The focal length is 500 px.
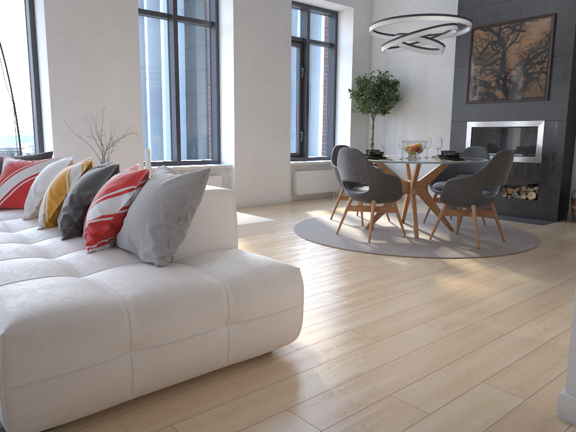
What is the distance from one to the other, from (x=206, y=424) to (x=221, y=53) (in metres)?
5.82

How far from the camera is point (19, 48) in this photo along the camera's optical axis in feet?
17.5

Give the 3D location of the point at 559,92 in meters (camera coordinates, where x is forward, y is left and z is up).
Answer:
(5.84, -3.18, 1.44)

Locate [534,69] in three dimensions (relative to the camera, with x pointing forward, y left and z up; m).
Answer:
(6.01, -2.97, 1.76)

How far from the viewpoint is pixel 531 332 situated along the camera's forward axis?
2.59 meters

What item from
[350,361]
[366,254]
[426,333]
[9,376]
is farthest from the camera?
[366,254]

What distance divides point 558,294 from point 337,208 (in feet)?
12.8

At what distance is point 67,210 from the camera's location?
275cm

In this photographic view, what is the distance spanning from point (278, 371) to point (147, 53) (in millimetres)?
5217

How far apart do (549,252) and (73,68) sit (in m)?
5.02

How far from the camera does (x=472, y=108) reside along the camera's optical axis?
6.67 m

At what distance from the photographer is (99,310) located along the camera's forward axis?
1699 mm

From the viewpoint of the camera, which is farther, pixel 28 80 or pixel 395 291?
pixel 28 80

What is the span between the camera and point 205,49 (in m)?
6.77

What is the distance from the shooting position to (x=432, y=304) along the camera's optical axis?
3.00 metres

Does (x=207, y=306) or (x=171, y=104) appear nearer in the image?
(x=207, y=306)

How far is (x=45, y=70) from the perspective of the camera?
5168 mm

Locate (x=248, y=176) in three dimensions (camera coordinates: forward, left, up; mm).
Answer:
(6937, 544, 551)

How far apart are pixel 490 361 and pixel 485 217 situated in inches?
171

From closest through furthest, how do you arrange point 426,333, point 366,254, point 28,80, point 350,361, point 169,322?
point 169,322
point 350,361
point 426,333
point 366,254
point 28,80

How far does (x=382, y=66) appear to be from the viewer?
319 inches

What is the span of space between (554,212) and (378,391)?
4.99 metres

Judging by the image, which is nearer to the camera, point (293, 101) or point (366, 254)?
point (366, 254)
